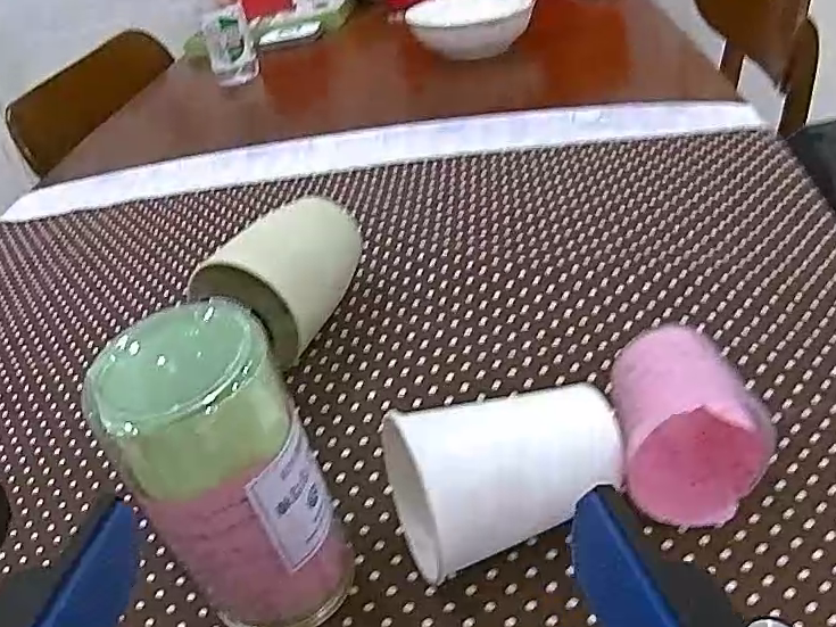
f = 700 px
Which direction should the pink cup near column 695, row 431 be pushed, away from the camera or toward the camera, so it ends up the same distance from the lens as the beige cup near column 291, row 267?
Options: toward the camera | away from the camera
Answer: away from the camera
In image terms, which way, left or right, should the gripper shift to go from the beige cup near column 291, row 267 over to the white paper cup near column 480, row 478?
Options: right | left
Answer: right
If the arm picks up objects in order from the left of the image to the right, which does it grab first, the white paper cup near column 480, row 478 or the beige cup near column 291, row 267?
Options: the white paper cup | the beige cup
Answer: the beige cup
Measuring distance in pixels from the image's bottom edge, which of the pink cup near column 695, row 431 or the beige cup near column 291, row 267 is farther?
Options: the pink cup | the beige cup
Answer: the beige cup
